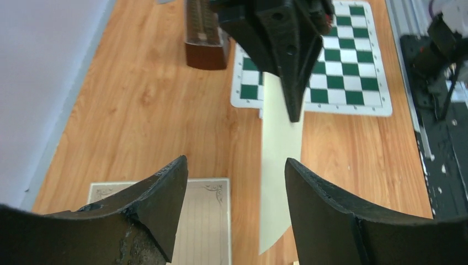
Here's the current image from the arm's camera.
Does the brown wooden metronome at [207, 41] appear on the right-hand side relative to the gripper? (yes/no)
No.
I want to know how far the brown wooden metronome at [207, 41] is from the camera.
Around 47.5 cm.
